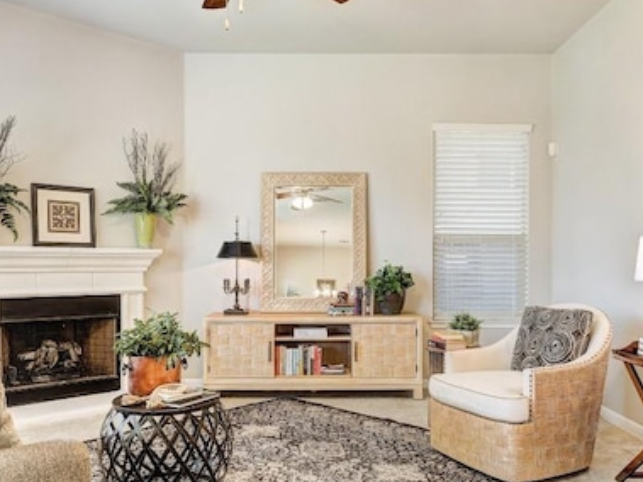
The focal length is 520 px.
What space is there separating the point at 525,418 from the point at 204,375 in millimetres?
2499

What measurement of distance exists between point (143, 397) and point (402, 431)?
5.92ft

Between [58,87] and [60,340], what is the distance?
1.94 metres

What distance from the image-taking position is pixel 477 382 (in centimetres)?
282

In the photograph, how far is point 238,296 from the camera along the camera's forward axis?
14.6 ft

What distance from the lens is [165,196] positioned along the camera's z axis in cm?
422

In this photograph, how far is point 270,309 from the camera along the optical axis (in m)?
4.46

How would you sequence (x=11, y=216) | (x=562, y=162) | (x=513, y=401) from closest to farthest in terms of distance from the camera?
(x=513, y=401)
(x=11, y=216)
(x=562, y=162)

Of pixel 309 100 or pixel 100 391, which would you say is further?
pixel 309 100

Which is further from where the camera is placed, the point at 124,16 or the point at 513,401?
the point at 124,16

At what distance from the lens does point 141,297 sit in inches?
163

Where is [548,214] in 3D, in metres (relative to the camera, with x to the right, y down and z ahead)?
(1.97, -0.22, 4.67)

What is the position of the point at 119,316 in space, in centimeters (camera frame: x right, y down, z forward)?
(-161, 60, 404)

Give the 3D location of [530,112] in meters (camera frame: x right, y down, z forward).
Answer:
(1.81, -1.11, 4.70)

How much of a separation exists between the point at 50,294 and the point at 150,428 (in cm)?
202

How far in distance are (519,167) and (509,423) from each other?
2766 mm

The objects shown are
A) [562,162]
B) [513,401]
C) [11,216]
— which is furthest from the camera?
[562,162]

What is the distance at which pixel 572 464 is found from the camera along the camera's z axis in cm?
267

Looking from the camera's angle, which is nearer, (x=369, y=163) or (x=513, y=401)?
(x=513, y=401)

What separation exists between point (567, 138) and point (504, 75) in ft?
2.59

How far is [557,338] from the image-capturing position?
9.60ft

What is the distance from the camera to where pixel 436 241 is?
467cm

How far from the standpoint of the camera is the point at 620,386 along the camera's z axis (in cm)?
369
